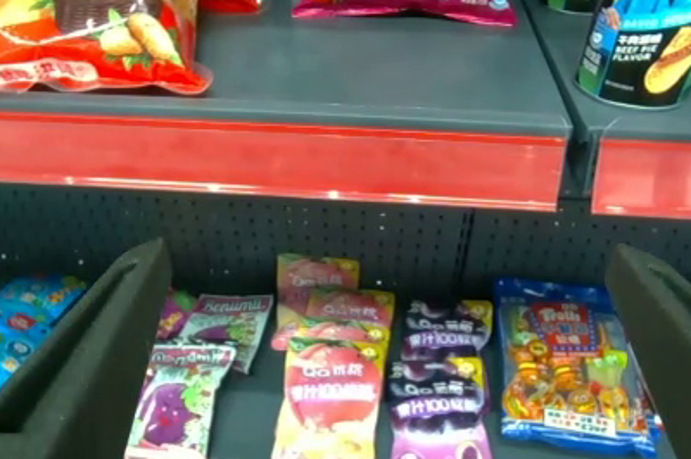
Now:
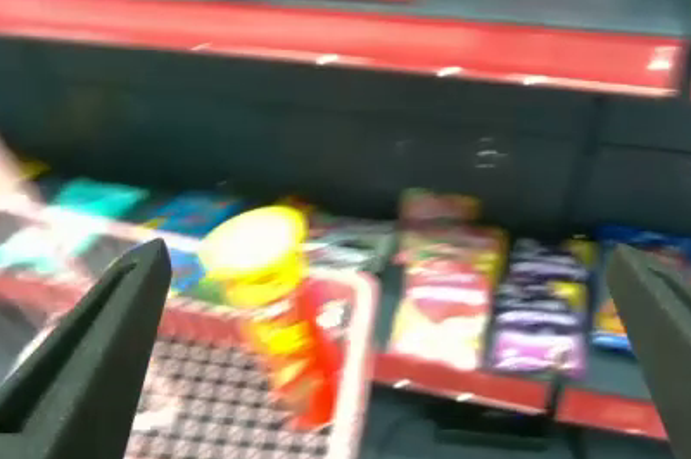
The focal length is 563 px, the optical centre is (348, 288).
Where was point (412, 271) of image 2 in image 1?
[291, 365]
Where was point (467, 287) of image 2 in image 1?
[353, 381]
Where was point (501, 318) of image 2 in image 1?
[396, 411]
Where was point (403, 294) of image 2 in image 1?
[284, 394]
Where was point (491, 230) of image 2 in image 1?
[377, 296]
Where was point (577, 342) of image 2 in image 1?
[483, 435]
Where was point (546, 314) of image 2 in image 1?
[446, 401]
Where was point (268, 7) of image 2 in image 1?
[3, 114]
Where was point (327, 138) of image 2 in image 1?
[175, 209]
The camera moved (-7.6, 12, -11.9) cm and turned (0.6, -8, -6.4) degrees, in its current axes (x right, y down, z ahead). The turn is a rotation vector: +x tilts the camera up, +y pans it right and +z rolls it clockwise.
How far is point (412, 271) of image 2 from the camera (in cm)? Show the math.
Same point in image 1: (291, 365)
Lens distortion: small
Without the rotation = (291, 365) rotated by (-0.6, 8, 6.4) degrees = (361, 368)
Parallax in y = 368 − 271 = 97 px
Pixels from centre = 368 − 288 = 80 px
Depth = (focal length × move down − pixels from centre × move ahead) / parallax = (563 × 12 − 80 × (-11.9)) / 97 = (6756 − (-952)) / 97 = 7708 / 97 = 79.5 cm
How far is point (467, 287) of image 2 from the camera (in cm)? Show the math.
Same point in image 1: (353, 381)
Lens distortion: small
Without the rotation = (353, 381) rotated by (-0.6, 8, 6.4) degrees = (421, 392)
Parallax in y = 392 − 287 = 105 px
Pixels from centre = 392 − 288 = 104 px
Depth = (focal length × move down − pixels from centre × move ahead) / parallax = (563 × 12 − 104 × (-11.9)) / 105 = (6756 − (-1237.6)) / 105 = 7993.6 / 105 = 76.1 cm
